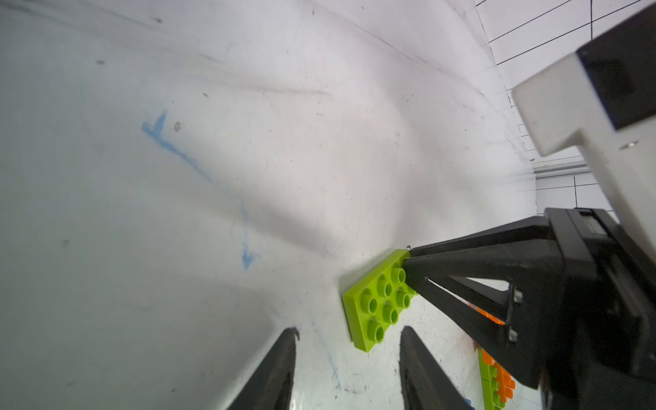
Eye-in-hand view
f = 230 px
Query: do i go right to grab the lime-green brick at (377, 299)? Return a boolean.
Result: True
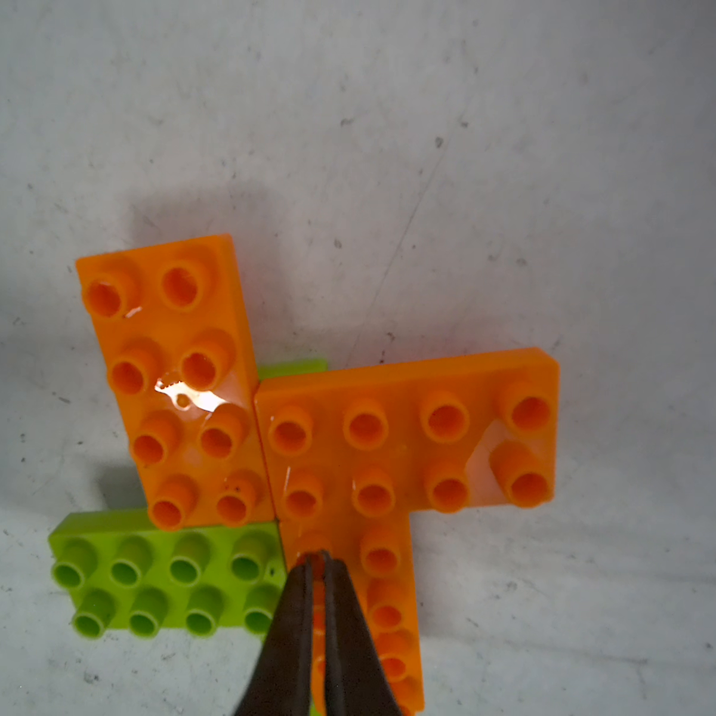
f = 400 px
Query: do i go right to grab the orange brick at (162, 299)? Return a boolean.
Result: False
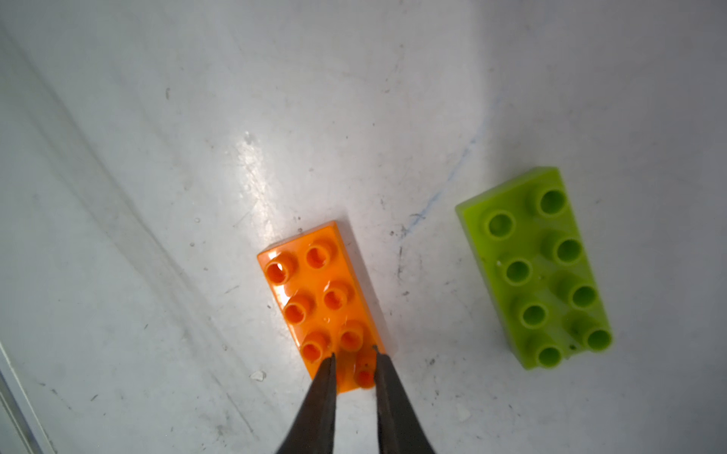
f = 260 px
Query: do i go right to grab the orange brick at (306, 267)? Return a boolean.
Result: False
